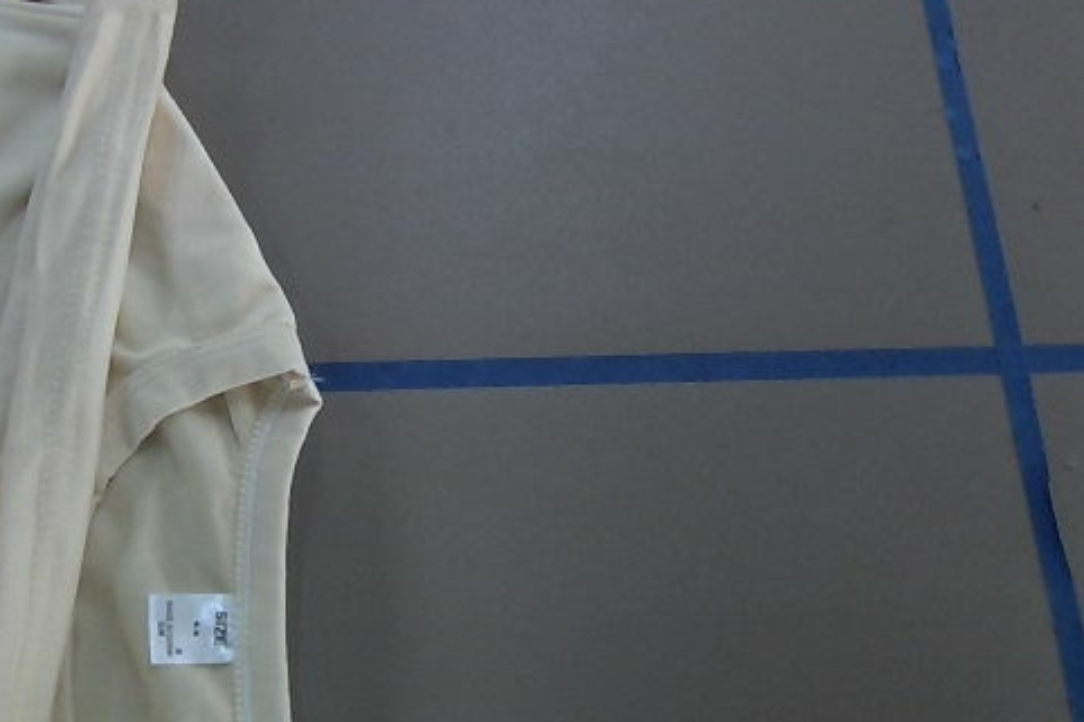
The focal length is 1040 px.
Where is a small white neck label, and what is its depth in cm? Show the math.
Location: (192, 624)
Endpoints: (149, 629), (232, 629)
Size in the image = 232 − 149 = 83 px
Actual size ≈ 2.4 cm
Distance from the camera = focal length × actual size / size in the image = 1040 × 2.4 / 83 = 30.1 cm
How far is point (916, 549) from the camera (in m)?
0.335
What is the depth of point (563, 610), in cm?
32.4
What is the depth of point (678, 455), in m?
0.340
